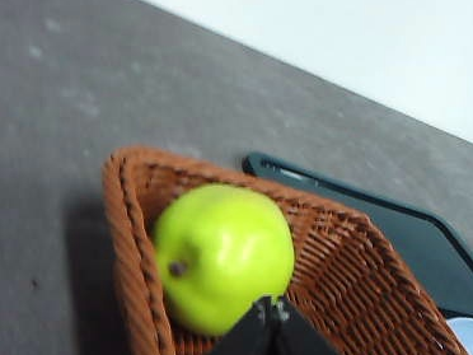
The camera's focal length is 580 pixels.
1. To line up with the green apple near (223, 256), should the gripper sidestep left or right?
left
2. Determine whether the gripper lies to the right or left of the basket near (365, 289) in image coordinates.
left
